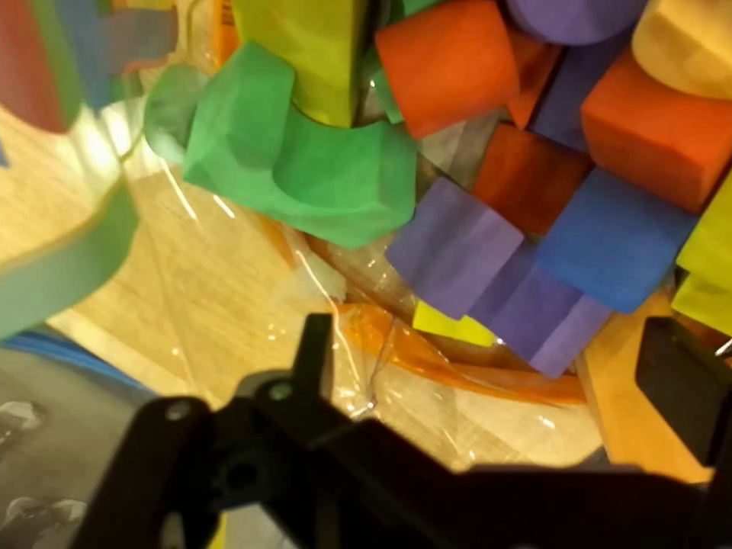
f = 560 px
1. Working leftmost-first in the camera view, which should be grasped before the other, the blue block at <616, 239> or the green block at <300, 175>?
The green block.
2. Suppose someone at the camera is told the green block at <300, 175> is rightward of the blue block at <616, 239>. Were they told the truth?
No.
